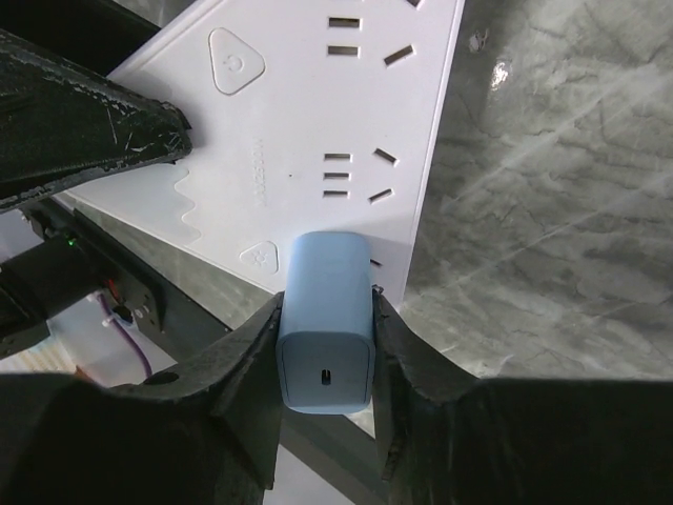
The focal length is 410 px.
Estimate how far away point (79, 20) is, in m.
0.120
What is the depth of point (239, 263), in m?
0.146
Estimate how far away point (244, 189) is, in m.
0.127
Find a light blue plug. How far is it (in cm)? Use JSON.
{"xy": [326, 316], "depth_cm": 11.2}
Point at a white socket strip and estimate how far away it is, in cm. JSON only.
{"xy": [294, 116], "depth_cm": 11.2}
